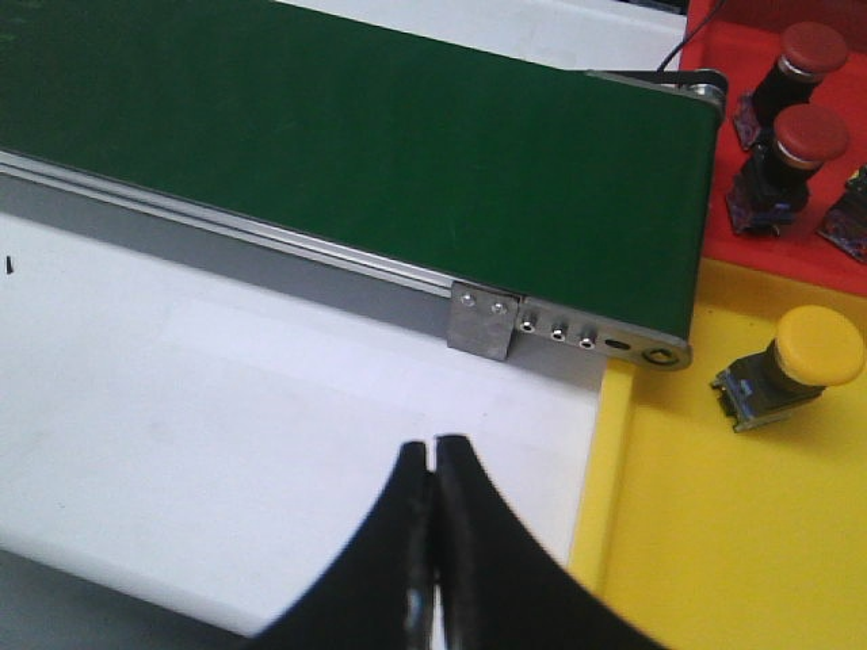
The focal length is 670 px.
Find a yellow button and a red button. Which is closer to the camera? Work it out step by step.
Yellow button: pixel (820, 345), depth ≈ 29.2 cm
Red button: pixel (814, 48), depth ≈ 38.2 cm
Comparison: 29.2 < 38.2
Answer: yellow button
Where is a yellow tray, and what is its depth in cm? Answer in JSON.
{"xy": [721, 538], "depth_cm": 32.6}
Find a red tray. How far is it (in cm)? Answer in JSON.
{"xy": [741, 50], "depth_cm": 49.3}
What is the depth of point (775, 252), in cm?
40.7
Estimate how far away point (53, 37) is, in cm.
38.3
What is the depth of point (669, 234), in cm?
32.8
